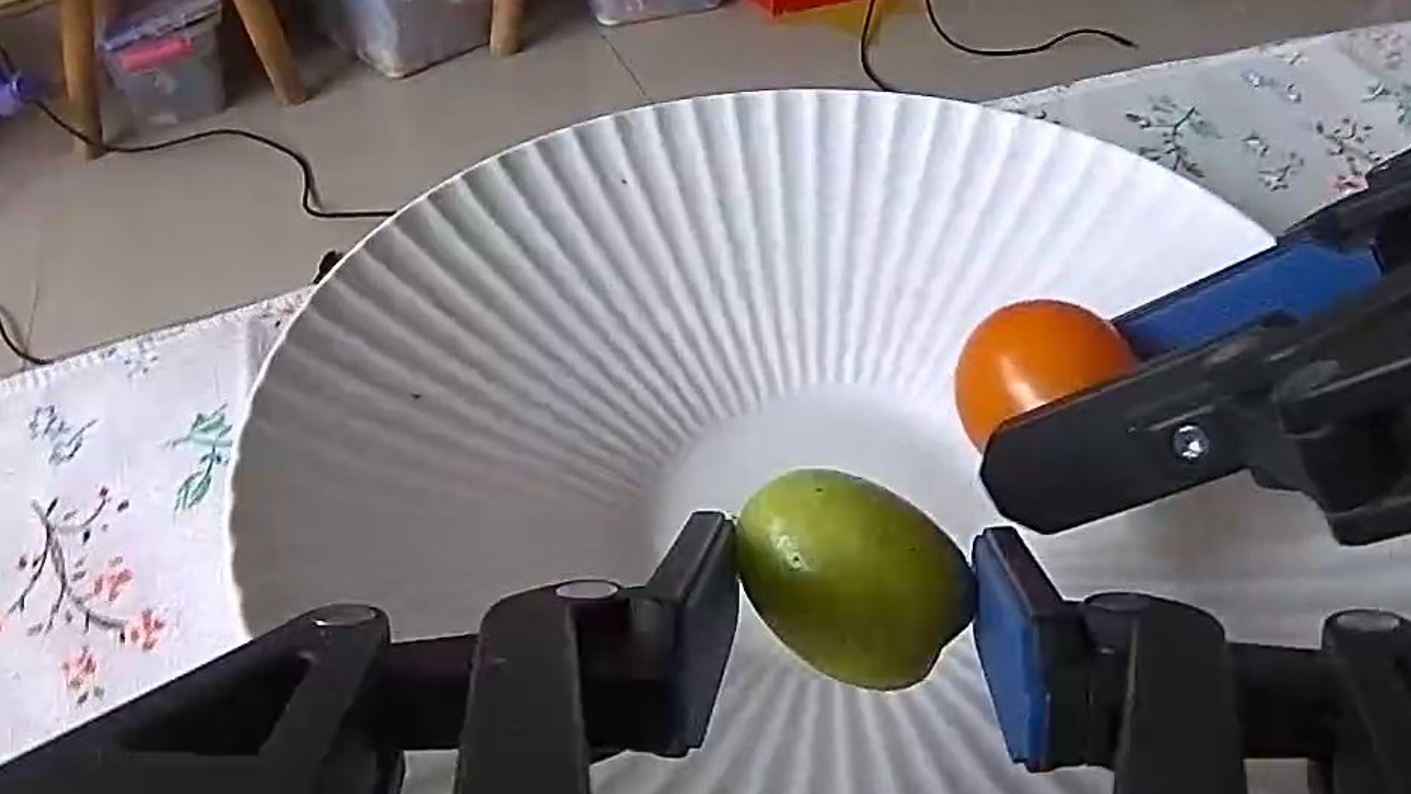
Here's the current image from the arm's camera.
Input: between the green oval fruit and the white ribbed plate which is further from camera
Answer in a sentence.
Output: Depth comparison of the green oval fruit and the white ribbed plate: the farther is the white ribbed plate.
Input: the green oval fruit, width
Answer in a sentence.
Output: The green oval fruit is roughly 1.3 inches across.
Input: Quick check: how far is the green oval fruit @ <848, 573> from the white ribbed plate @ <639, 314>? Answer in a sentence.
Output: The segment joining the green oval fruit @ <848, 573> and the white ribbed plate @ <639, 314> has a length of 4.4 inches.
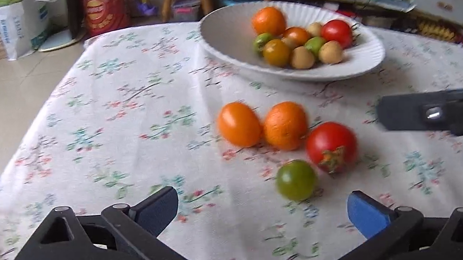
Input: between the round orange @ <285, 125> and the white ribbed plate which is further from camera
Answer in a sentence.
Output: Depth comparison of the round orange @ <285, 125> and the white ribbed plate: the farther is the white ribbed plate.
Input: the round orange @ <285, 125>, width
Answer in a sentence.
Output: The round orange @ <285, 125> is roughly 1.2 inches across.
Input: Quick check: how far is the round orange @ <285, 125> from the white ribbed plate @ <229, 35>? Answer in a sentence.
Output: The segment joining the round orange @ <285, 125> and the white ribbed plate @ <229, 35> has a length of 6.3 inches.
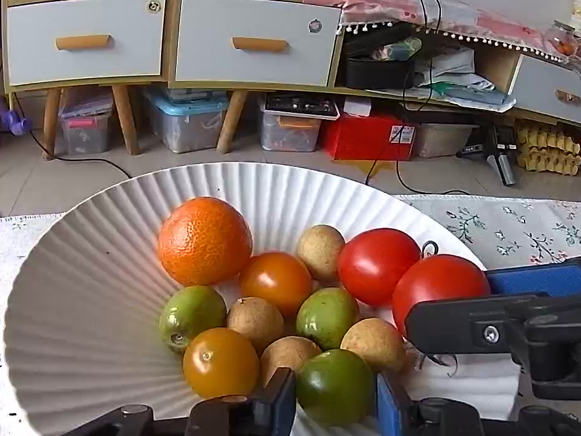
Input: between the green lime @ <337, 379> and the large red tomato @ <375, 259> which is further from camera
Answer in a sentence.
Output: Depth comparison of the green lime @ <337, 379> and the large red tomato @ <375, 259>: the farther is the large red tomato.
Input: Quick check: how far is the green lime @ <337, 379> from the large red tomato @ <375, 259>? Answer in a sentence.
Output: The segment joining the green lime @ <337, 379> and the large red tomato @ <375, 259> has a length of 2.5 inches.
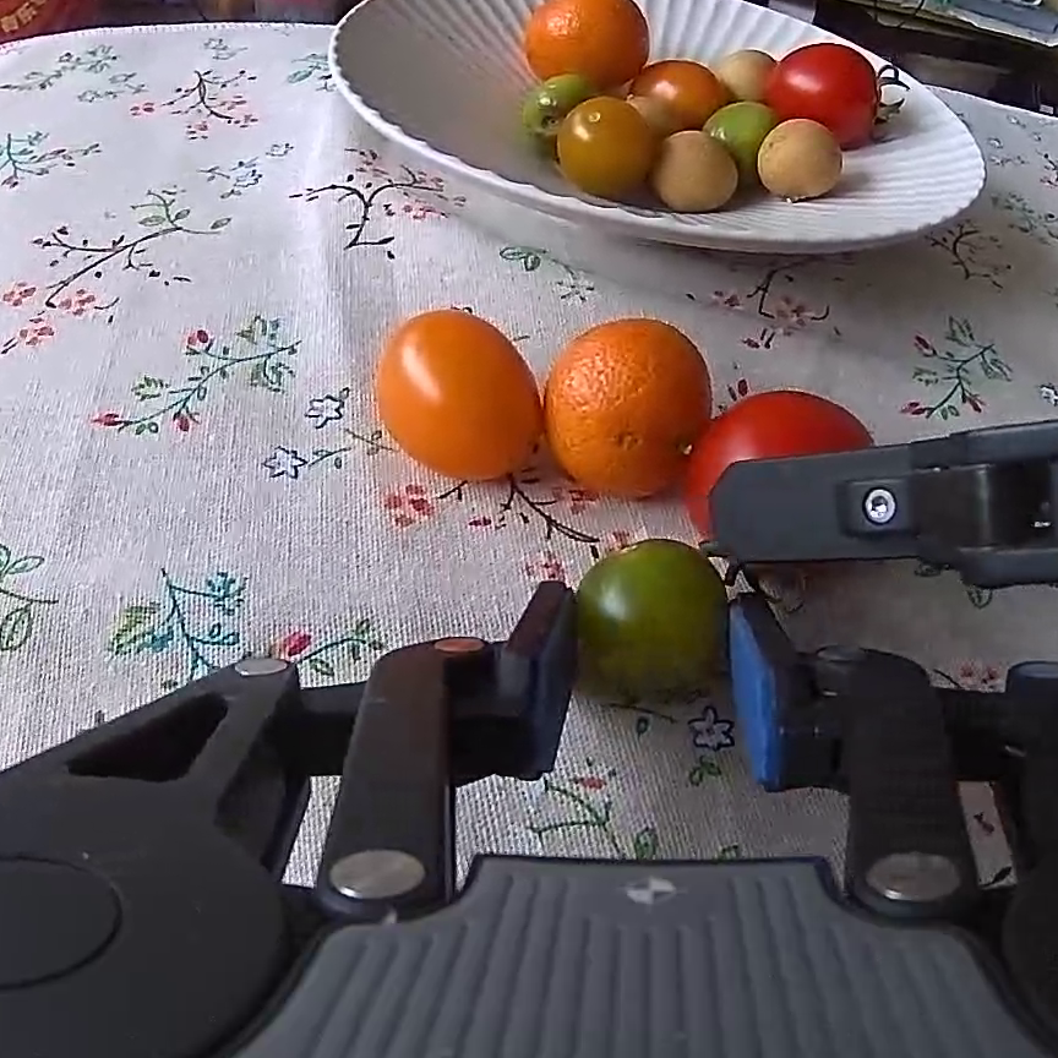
Input: between the white ribbed plate and the round orange @ <631, 382> which is further from camera
Answer in a sentence.
Output: Depth comparison of the white ribbed plate and the round orange @ <631, 382>: the farther is the white ribbed plate.
Input: Quick check: how far is the round orange @ <631, 382> from the white ribbed plate @ <427, 55>? Answer in a sentence.
Output: The segment joining the round orange @ <631, 382> and the white ribbed plate @ <427, 55> has a length of 6.5 inches.
